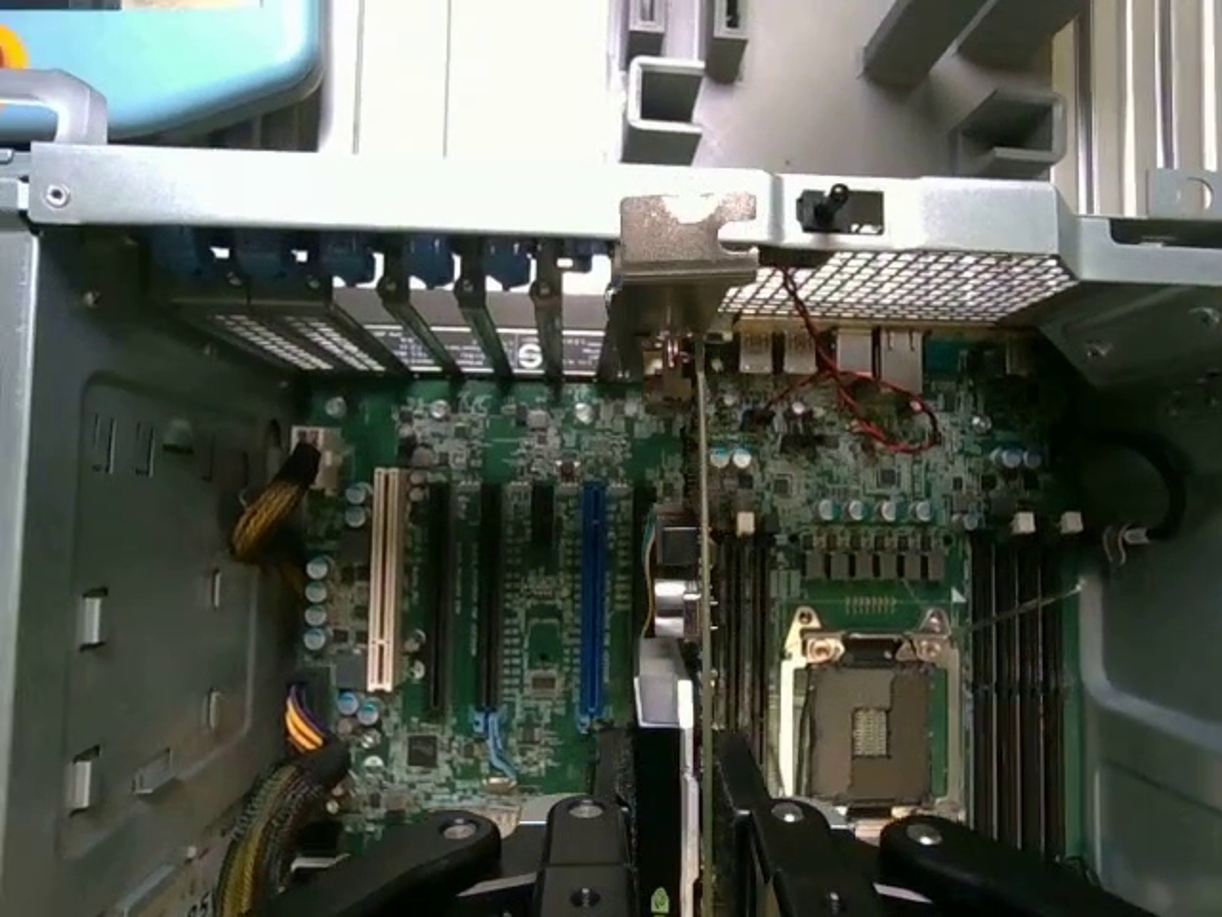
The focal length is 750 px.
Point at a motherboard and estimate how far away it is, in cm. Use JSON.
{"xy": [493, 520], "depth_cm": 30.4}
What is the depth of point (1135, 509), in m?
0.29
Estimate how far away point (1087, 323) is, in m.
0.25
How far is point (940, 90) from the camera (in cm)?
34.3
